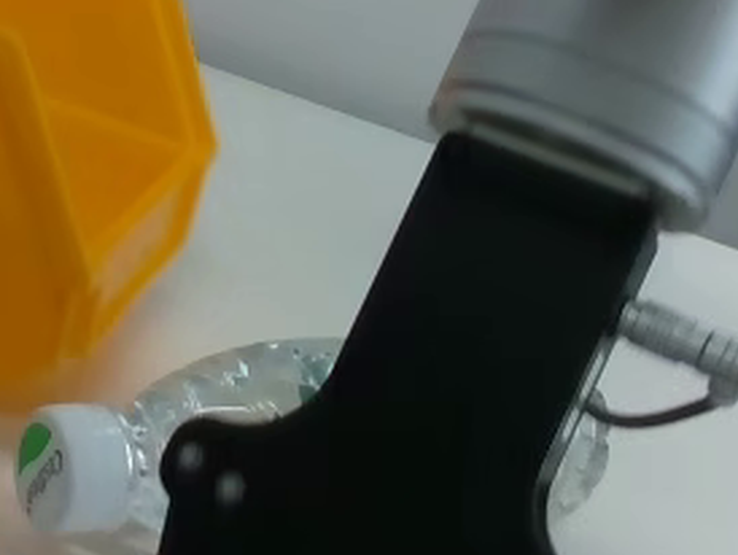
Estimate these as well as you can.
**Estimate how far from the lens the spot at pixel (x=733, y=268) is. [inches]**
32 in

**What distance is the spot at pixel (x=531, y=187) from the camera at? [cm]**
25 cm

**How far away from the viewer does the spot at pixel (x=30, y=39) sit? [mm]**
550 mm

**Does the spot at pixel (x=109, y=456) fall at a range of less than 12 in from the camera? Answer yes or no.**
no

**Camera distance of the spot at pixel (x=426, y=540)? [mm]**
260 mm

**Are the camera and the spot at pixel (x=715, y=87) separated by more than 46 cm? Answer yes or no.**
no

